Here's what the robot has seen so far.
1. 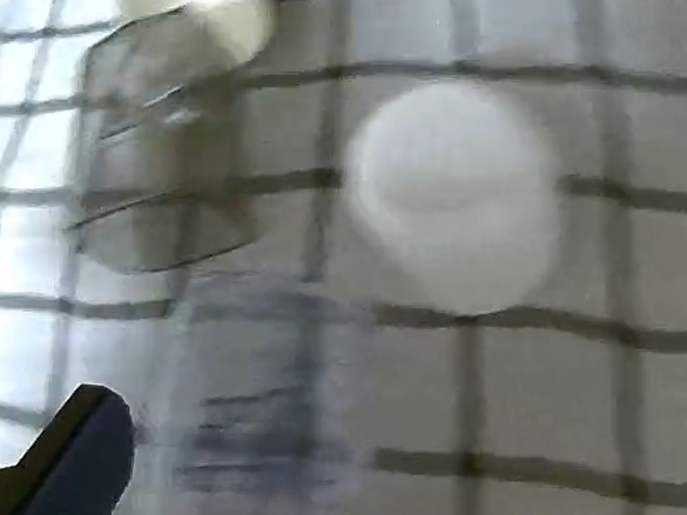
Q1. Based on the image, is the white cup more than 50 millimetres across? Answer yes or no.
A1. Yes.

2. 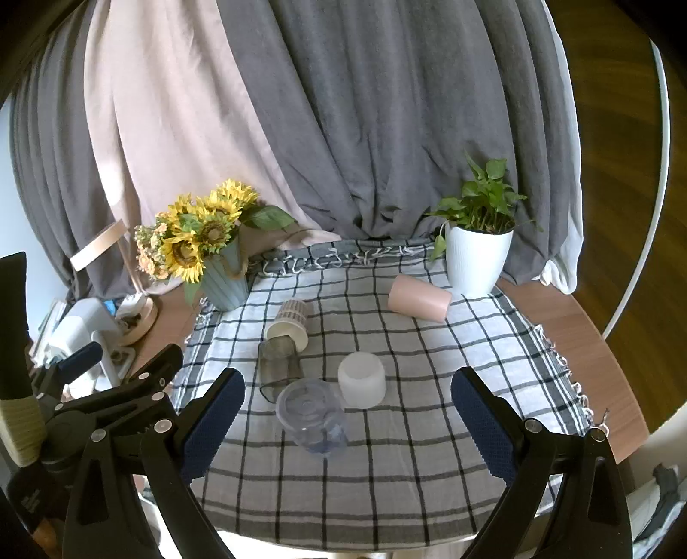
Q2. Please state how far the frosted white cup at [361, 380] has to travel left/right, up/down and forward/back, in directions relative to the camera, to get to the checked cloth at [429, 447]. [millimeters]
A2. 90 millimetres to the right, 91 millimetres down, 34 millimetres back.

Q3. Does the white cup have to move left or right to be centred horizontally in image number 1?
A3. Left.

